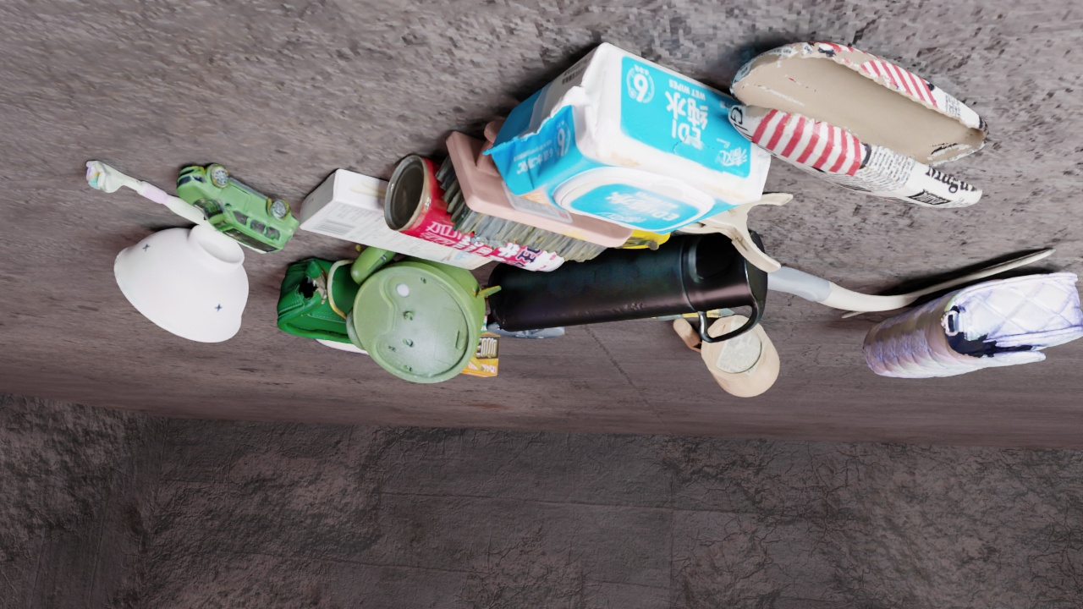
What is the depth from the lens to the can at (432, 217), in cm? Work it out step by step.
Edge pixels: (384, 199), (564, 259)
Physical size across the line of sight: about 13.6 cm
Apparent size = sqrt((564 - 384)^2 + (259 - 199)^2) = 190 px
Focal length: about 780 px
Depth = focal length * physical size / apparent size = 780 * 13.6 / 190 = 55.8 cm
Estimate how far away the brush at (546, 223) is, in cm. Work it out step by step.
Edge pixels: (447, 139), (592, 258)
Physical size across the line of sight: about 12.2 cm
Apparent size = sqrt((592 - 447)^2 + (258 - 139)^2) = 188 px
Depth = focal length * physical size / apparent size = 780 * 12.2 / 188 = 50.6 cm
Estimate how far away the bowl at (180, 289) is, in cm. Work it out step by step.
Edge pixels: (116, 282), (248, 282)
Physical size across the line of sight: about 11.7 cm
Apparent size = 248 - 116 = 132 px
Depth = focal length * physical size / apparent size = 780 * 11.7 / 132 = 69.1 cm
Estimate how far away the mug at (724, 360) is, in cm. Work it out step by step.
Edge pixels: (683, 318), (748, 397)
Physical size across the line of sight: about 12.5 cm
Apparent size = sqrt((748 - 683)^2 + (397 - 318)^2) = 102 px
Depth = focal length * physical size / apparent size = 780 * 12.5 / 102 = 95.6 cm
